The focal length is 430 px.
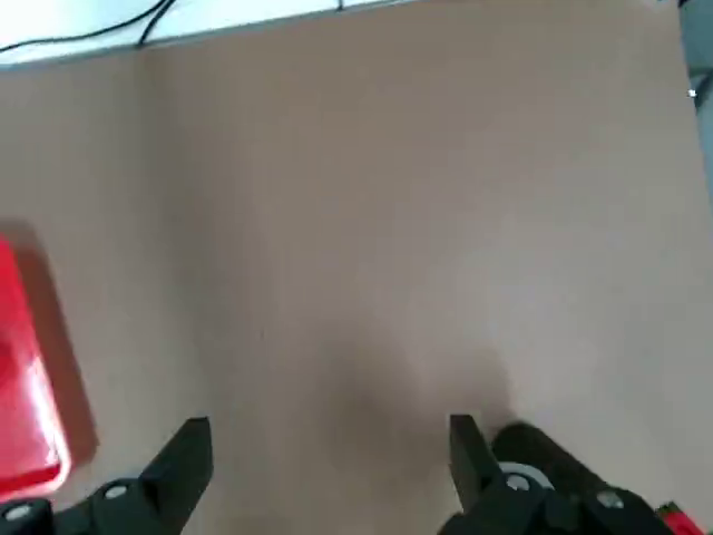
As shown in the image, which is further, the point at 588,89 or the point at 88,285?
the point at 588,89

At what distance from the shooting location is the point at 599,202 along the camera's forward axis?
0.63 meters

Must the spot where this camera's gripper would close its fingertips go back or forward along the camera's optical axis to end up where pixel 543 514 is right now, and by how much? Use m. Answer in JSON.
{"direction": "back", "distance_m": 0.066}

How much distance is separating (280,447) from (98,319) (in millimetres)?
302

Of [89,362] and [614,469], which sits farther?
[614,469]

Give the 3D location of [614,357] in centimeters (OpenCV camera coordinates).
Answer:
(38.4, 13.2, 64.1)

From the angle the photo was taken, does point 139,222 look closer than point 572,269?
Yes

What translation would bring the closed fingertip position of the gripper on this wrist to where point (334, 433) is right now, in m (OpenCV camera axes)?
(-0.024, 0.176, 0.450)

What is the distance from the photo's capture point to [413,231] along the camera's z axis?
61.3 centimetres

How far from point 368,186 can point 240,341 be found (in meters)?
0.28

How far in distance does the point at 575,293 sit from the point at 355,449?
39.2cm

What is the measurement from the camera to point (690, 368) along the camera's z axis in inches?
25.65

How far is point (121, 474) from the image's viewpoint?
0.58 m

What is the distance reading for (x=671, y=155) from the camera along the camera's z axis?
639mm

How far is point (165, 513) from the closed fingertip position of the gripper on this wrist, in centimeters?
6.2

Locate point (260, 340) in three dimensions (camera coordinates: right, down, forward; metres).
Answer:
(-0.135, 0.098, 0.596)

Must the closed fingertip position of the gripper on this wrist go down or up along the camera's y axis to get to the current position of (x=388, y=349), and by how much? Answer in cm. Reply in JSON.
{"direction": "down", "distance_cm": 5.9}

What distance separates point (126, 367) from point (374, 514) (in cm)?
40.2

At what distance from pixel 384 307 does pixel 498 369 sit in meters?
0.19

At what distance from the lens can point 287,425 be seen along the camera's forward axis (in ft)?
1.97

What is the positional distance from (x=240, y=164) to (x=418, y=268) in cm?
28.7

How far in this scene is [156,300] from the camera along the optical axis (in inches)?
23.01

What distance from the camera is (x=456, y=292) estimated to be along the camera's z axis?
2.035 feet

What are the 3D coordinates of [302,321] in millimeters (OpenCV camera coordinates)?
(-77, 73, 602)

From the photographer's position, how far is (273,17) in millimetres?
600
